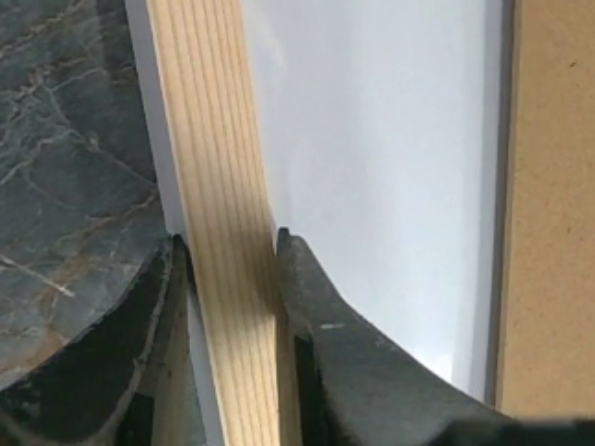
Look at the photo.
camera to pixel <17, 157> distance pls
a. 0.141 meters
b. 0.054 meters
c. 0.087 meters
a.
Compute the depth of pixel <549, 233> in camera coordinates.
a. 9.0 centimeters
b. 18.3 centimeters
b.
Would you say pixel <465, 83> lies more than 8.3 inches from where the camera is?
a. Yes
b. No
b.
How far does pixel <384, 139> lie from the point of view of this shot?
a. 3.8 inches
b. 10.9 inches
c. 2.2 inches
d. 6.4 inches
d.
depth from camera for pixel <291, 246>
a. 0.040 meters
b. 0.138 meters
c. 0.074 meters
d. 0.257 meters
b.
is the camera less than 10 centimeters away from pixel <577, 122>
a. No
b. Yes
a.
